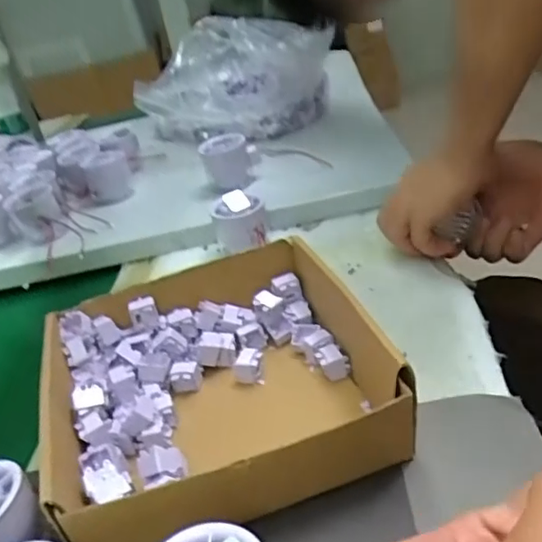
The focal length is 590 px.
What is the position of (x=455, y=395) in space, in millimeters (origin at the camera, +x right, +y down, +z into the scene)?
(122, 82, 385)

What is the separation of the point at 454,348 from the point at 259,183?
380 mm

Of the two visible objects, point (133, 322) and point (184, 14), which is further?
point (184, 14)

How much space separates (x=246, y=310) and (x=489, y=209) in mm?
241

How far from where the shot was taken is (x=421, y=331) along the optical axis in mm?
446

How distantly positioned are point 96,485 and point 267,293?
0.647ft

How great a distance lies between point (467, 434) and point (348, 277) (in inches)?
8.17

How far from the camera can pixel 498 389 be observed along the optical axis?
387 millimetres

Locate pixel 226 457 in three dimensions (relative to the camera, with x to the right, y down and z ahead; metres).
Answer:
(-0.030, 0.129, 0.404)

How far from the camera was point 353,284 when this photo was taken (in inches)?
20.62

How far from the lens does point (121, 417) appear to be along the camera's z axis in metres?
0.397

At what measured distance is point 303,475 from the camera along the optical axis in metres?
0.320

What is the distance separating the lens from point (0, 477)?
33.9cm

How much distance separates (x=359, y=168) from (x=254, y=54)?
24.1 cm

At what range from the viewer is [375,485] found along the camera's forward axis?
1.117 feet

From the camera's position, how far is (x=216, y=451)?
407mm

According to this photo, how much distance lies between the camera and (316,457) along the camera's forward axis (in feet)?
1.029

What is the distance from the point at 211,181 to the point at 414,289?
1.069ft

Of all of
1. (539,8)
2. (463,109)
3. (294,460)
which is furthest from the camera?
(463,109)

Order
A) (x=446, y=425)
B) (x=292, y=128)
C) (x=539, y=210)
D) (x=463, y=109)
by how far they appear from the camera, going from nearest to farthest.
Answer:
(x=446, y=425)
(x=539, y=210)
(x=463, y=109)
(x=292, y=128)

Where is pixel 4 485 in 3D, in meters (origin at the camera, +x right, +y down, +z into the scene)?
(-0.150, 0.121, 0.335)

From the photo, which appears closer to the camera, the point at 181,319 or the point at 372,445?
the point at 372,445

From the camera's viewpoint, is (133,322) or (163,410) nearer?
(163,410)
